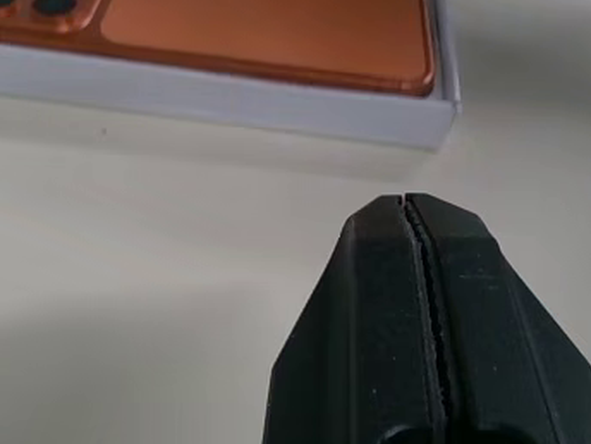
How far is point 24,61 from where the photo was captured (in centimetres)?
20.5

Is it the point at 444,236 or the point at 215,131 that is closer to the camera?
the point at 444,236

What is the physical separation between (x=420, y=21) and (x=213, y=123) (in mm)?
80

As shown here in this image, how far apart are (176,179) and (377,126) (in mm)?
65

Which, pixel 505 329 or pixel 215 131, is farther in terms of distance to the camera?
pixel 215 131

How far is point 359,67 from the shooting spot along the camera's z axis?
0.208 m

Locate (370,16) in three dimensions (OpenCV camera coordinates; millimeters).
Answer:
(26, -71, 228)

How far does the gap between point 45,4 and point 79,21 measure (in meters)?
0.013

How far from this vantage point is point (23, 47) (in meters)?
0.204

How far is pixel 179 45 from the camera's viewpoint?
205mm

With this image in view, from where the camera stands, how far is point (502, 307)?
68 mm

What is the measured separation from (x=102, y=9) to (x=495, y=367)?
0.187 metres

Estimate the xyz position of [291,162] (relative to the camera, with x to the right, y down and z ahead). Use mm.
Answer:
(-1, -19, 212)

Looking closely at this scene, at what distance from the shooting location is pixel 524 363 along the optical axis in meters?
0.063

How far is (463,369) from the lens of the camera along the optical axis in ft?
0.202

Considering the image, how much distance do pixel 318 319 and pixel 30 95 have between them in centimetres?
17.6

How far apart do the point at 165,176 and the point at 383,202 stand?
125mm

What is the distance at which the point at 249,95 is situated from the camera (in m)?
0.208

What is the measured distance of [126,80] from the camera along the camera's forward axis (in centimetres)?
20.7

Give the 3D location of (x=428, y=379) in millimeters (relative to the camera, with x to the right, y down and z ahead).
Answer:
(12, 14, 61)
